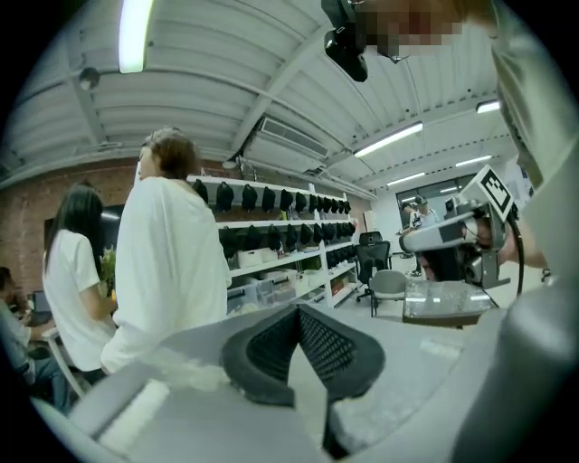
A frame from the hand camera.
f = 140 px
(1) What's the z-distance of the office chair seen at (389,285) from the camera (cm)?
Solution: 112.7 cm.
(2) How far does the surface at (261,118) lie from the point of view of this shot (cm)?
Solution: 142.2 cm.
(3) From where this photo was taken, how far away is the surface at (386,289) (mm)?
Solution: 1152 mm.
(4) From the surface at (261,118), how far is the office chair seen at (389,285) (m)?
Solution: 2.405 m.
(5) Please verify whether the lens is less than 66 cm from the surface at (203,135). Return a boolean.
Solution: False
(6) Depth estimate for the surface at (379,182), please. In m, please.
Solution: 3.570 m.
